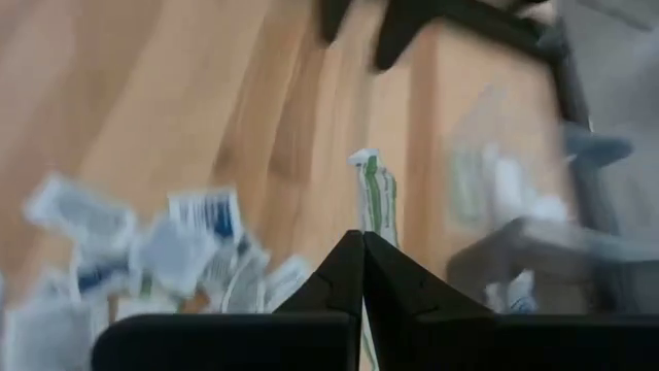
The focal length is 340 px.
**Question:** What's the distance to the blue-printed packet at [207, 210] from the camera position?
**Answer:** 256 mm

**Question:** Quick check: width of the long white packet at [67, 209]?
**Answer:** 34 mm

**Question:** How far off is the long white packet at [67, 209] from the blue-printed packet at [207, 210]?
**Answer:** 91 mm

